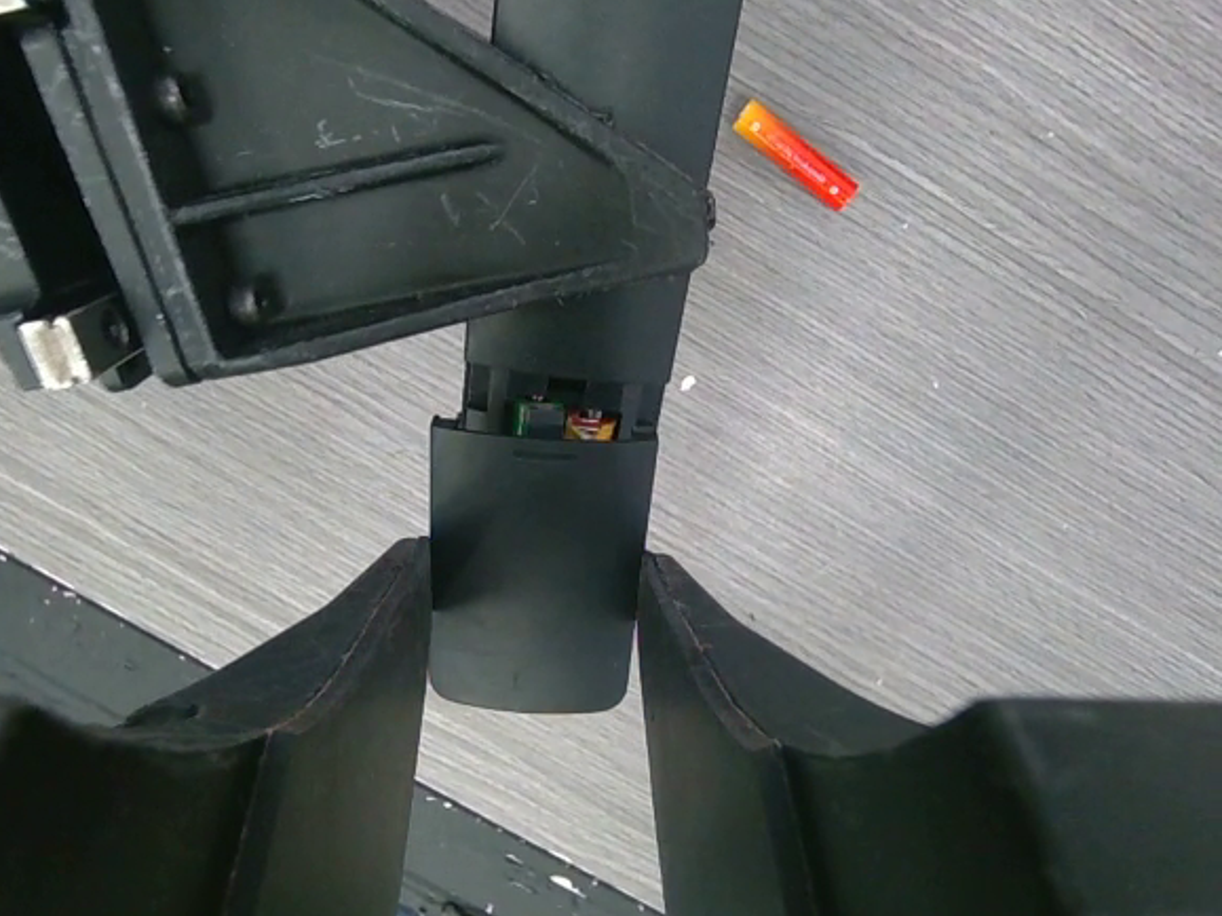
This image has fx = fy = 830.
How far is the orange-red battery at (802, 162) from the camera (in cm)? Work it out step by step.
Real span ≈ 4.2 cm
Edge pixels: (743, 113), (850, 202)
Span in pixels = √((850 - 743)² + (202 - 113)²) = 139 px
Depth = focal length · real span / span in pixels = 830 · 4.2 / 139 = 25.1 cm
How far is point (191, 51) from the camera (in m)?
0.115
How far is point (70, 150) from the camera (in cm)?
10.6
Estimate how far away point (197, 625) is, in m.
0.315
